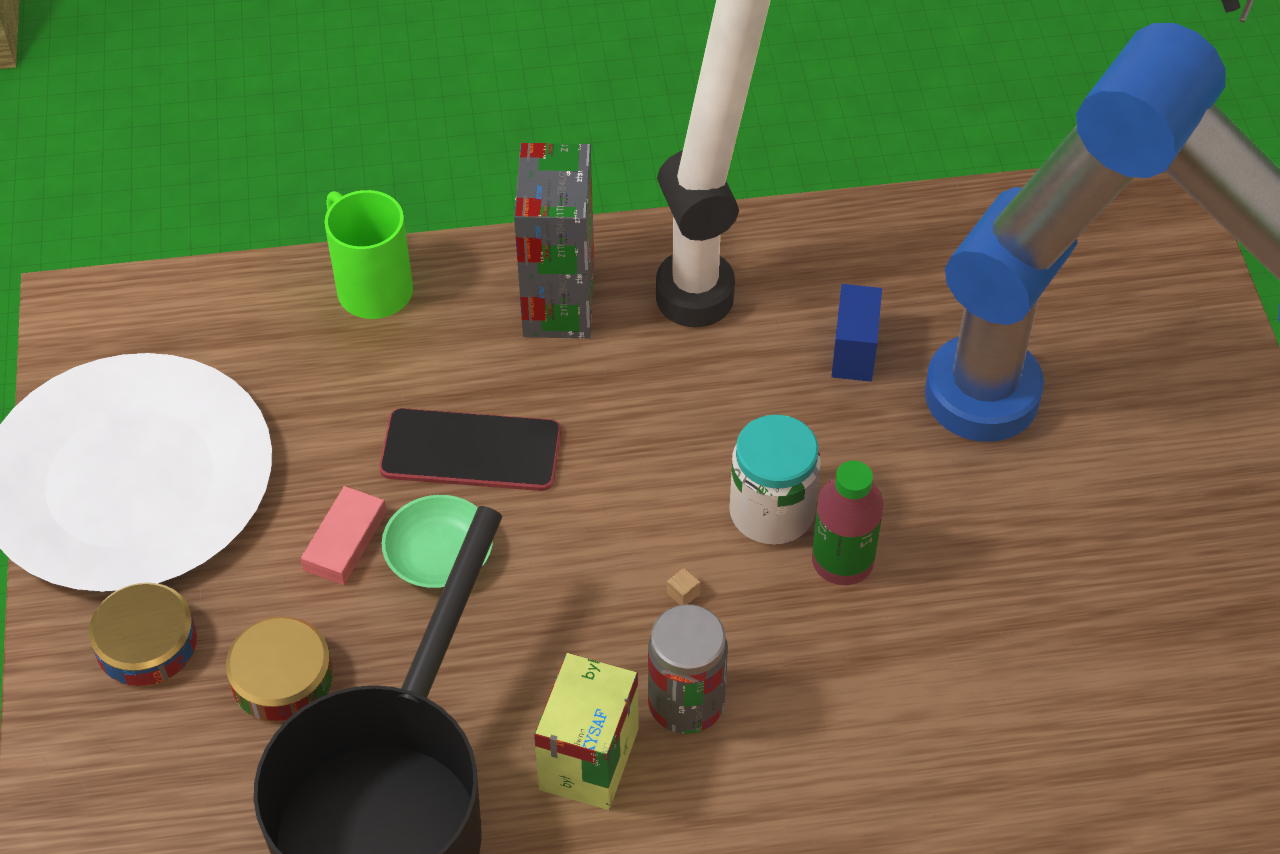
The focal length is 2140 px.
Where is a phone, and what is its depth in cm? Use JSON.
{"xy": [471, 449], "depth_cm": 191.9}
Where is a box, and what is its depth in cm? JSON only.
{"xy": [343, 535], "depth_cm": 184.9}
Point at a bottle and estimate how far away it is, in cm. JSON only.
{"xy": [847, 525], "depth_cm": 177.1}
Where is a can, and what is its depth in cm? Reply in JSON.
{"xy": [143, 634], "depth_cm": 177.4}
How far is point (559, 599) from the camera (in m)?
1.835
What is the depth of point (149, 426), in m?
1.940
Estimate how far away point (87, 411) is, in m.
1.946
